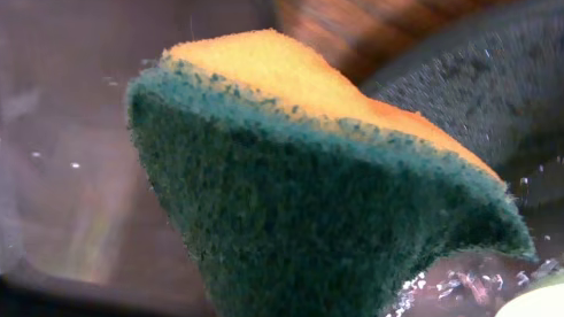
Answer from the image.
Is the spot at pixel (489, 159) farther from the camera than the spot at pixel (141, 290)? No.
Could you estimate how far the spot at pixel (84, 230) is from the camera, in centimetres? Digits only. 26.3
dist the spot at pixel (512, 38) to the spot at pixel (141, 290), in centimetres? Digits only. 29.5
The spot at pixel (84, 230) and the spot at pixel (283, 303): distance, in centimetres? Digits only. 24.3
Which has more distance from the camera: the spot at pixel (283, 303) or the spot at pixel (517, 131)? spot at pixel (517, 131)
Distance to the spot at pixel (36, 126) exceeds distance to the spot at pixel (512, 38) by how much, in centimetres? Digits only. 3.8
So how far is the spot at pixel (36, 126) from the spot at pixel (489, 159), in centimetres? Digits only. 27.9
